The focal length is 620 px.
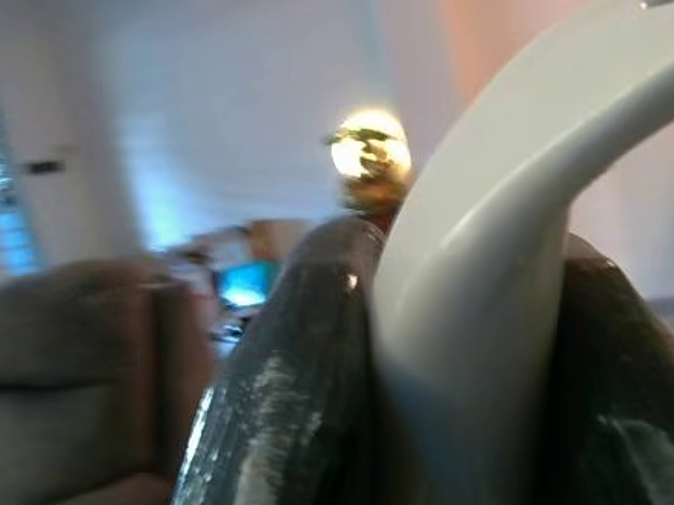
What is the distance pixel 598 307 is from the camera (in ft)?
0.208

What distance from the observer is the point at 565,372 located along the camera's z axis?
0.062m

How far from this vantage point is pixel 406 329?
0.060m

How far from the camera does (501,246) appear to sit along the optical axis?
0.180ft

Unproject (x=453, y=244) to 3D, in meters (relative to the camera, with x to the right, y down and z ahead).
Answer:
(0.011, -0.001, 0.056)

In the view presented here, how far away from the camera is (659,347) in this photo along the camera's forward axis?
0.196ft

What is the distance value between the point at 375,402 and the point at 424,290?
1.4 cm

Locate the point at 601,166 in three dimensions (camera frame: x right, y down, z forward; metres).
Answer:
(0.024, -0.008, 0.055)

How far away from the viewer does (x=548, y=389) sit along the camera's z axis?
64 mm

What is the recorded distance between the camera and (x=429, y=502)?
0.221ft

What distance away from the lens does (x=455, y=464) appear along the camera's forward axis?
0.065 meters

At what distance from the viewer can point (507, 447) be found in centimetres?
6.4

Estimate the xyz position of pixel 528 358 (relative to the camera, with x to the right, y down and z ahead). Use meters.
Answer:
(0.019, 0.010, 0.060)

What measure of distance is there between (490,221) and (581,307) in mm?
17
